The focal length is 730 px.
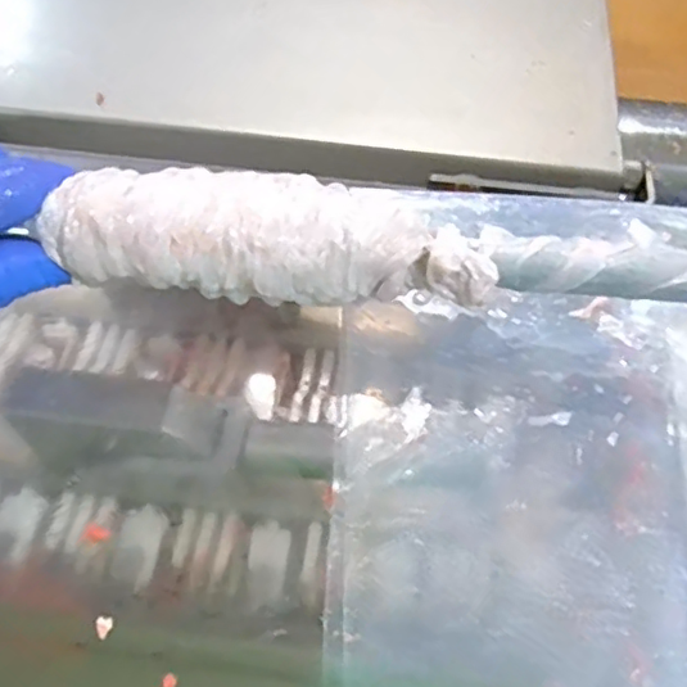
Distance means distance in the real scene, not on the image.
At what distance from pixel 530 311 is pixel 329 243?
0.337 feet

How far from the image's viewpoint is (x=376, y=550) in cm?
25.8

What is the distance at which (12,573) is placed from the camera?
1.173ft

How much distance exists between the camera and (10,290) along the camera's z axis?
277 mm

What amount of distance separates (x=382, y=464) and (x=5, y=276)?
15.6cm

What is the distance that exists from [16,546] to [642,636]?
0.908ft

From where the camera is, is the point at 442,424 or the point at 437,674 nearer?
the point at 437,674

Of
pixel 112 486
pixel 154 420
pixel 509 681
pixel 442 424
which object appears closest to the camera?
pixel 509 681

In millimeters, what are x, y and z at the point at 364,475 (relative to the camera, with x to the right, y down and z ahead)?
(8, 48, 269)

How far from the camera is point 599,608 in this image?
248 mm

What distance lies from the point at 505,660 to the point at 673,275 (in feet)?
0.474

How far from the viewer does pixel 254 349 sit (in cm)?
41.6

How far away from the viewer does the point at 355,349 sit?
293 millimetres

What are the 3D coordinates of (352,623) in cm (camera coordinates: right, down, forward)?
(0.3, 9.3, 24.8)

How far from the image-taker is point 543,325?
1.000 feet

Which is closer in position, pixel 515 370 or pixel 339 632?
pixel 339 632

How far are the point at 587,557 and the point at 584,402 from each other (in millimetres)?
60

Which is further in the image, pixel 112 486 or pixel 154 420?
pixel 112 486

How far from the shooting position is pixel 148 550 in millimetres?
346

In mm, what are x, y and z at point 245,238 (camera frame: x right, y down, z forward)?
(-35, -37, 258)

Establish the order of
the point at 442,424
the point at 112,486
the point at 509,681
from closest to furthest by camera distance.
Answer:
the point at 509,681 < the point at 442,424 < the point at 112,486

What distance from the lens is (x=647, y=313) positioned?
31.8 cm

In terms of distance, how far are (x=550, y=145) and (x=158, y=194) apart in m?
0.262
